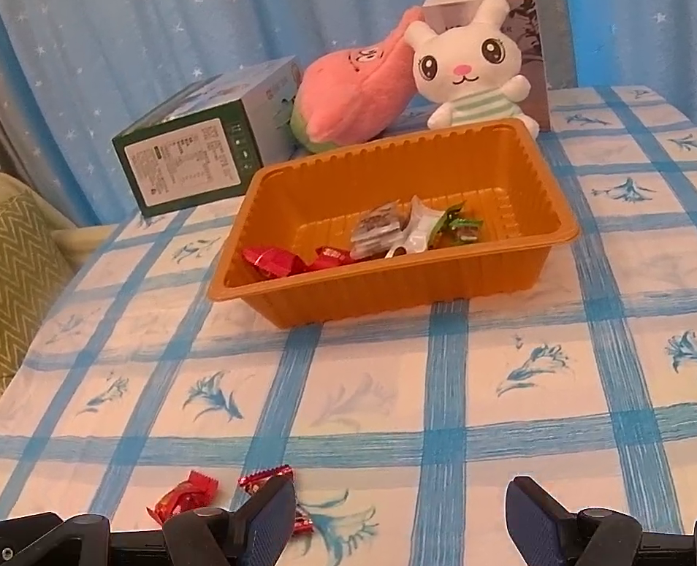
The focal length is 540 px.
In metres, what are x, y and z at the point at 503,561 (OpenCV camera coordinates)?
(0.076, 0.137, 0.238)

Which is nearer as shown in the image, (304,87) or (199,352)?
(199,352)

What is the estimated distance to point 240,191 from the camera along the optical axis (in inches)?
27.32

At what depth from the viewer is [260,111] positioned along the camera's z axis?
675 millimetres

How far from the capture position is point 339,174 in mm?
541

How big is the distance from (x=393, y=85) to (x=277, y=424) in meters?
0.477

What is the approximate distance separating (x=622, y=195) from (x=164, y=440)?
457 mm

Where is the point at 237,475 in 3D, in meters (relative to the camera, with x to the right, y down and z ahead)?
(-0.074, 0.122, 0.332)

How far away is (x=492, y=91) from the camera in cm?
55.4

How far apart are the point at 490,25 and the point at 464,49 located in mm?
47

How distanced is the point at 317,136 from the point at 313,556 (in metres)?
0.502

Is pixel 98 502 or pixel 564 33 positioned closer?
pixel 98 502

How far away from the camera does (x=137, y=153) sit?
2.240 feet

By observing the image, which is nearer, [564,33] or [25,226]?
[564,33]

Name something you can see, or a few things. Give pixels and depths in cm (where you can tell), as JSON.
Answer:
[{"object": "dark red wrapped bar", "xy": [262, 480]}, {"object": "red bow-shaped candy", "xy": [185, 495], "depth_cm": 30.8}, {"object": "orange tray", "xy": [284, 196], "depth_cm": 55.3}]

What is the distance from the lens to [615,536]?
74 millimetres

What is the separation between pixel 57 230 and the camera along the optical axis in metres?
1.370

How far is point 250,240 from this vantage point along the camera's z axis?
1.554 feet
